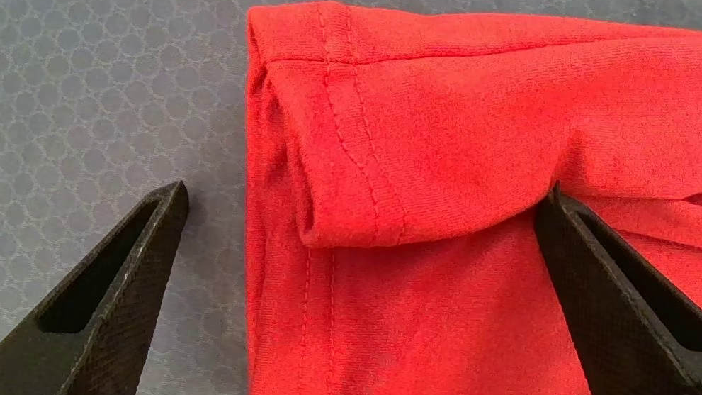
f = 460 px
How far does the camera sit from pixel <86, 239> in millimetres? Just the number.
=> 121
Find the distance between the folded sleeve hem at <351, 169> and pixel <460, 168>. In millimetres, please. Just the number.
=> 25
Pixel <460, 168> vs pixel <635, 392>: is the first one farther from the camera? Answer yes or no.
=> Yes
